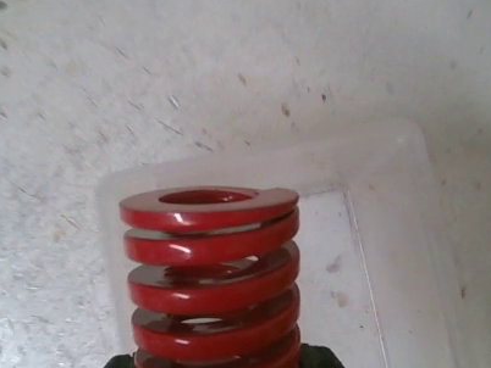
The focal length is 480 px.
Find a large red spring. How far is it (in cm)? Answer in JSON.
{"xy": [214, 291], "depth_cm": 7.9}
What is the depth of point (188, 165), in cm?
22.5
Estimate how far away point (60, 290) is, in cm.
22.2
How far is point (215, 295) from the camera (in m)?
0.08
